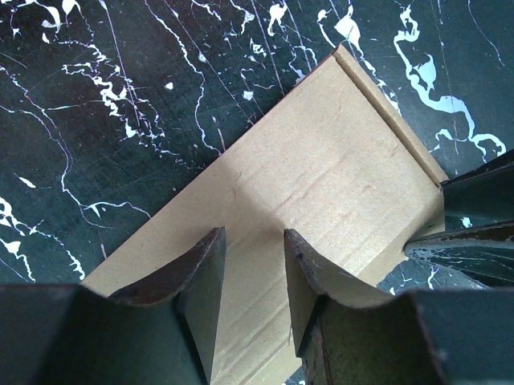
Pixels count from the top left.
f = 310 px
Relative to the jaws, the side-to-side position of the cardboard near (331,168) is 1.5 inches to the right.
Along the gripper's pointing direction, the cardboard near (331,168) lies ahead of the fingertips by 1.1 inches.
